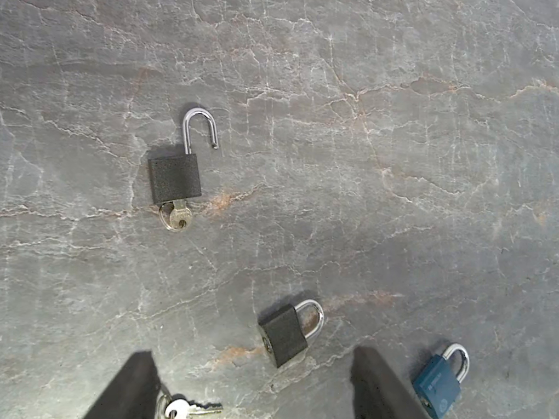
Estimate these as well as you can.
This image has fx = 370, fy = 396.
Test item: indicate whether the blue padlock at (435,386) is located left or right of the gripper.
right
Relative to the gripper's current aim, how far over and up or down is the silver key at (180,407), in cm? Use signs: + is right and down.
(-4.2, +15.6)
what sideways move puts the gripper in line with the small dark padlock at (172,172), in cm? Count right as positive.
-4.7
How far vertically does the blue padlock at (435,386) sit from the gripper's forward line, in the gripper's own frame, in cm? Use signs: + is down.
+21.3
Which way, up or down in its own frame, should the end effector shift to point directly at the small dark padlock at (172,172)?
down
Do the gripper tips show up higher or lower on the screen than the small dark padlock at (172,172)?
lower
